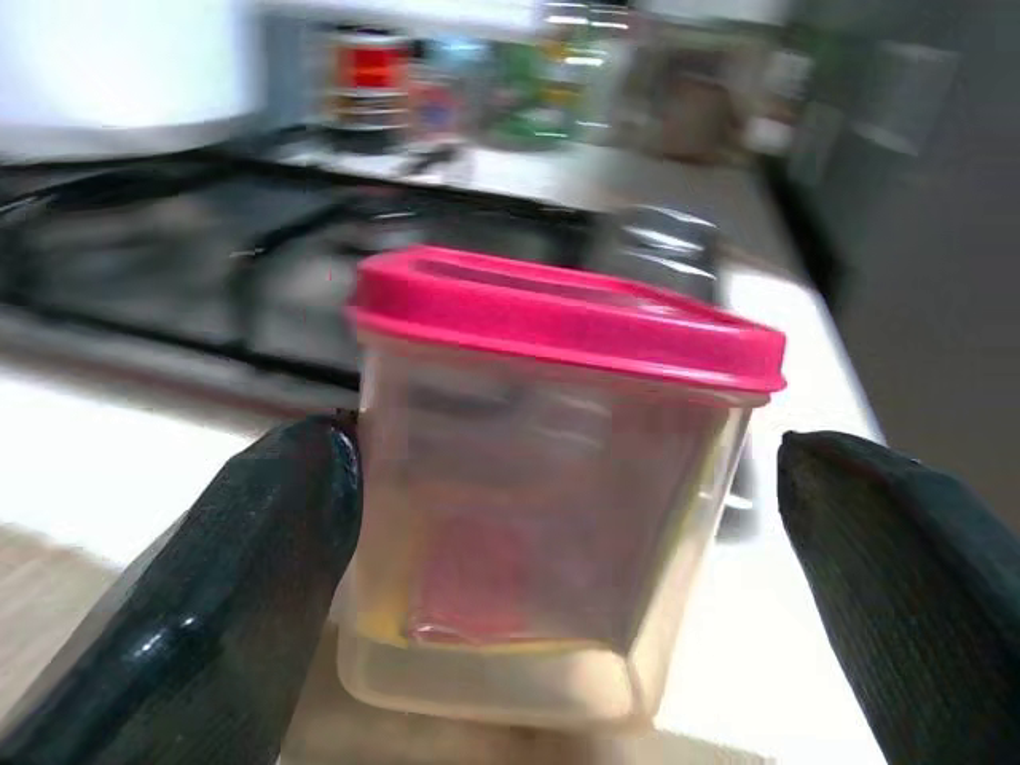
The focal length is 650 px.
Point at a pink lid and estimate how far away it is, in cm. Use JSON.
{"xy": [563, 316], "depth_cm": 8.5}
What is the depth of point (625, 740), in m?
0.125
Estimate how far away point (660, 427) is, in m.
0.092
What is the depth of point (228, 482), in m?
0.074
